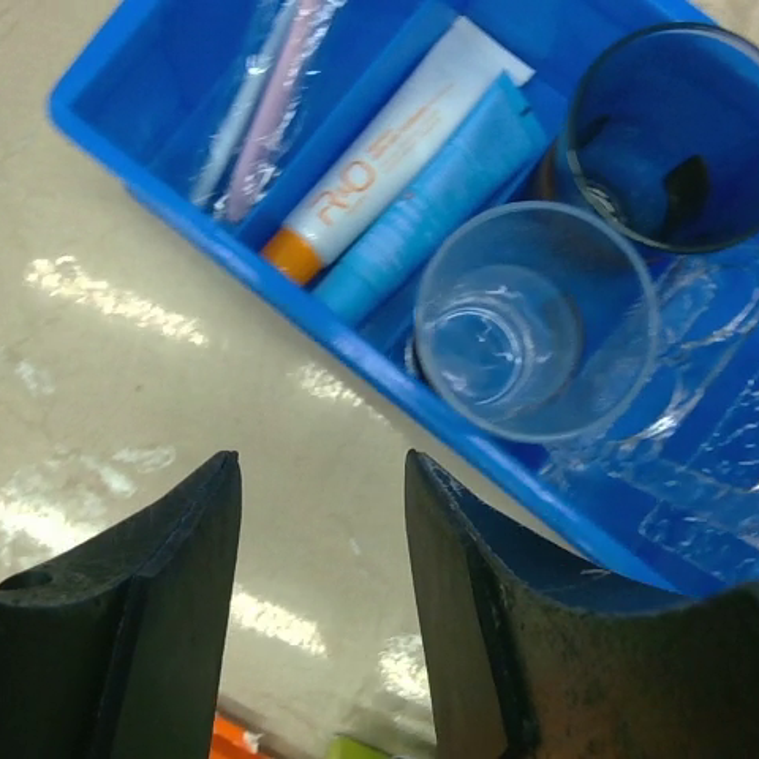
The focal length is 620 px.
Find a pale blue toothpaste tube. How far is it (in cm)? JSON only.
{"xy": [498, 138], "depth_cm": 30.7}
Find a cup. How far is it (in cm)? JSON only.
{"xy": [538, 309], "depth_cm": 26.5}
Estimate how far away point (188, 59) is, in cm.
29.2
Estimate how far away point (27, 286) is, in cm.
33.4
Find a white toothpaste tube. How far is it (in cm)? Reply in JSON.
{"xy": [467, 59], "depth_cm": 31.7}
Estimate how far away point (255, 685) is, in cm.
31.8
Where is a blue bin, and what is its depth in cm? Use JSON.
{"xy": [696, 498], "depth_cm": 26.6}
